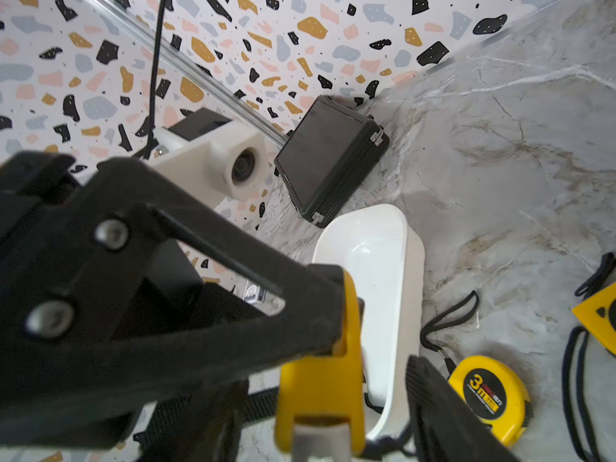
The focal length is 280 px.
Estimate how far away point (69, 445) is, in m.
0.075
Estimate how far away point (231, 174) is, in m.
0.141
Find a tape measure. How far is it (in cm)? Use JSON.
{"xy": [485, 382], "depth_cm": 23.3}
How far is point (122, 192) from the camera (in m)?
0.071
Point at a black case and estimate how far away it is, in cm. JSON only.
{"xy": [334, 148], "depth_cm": 51.3}
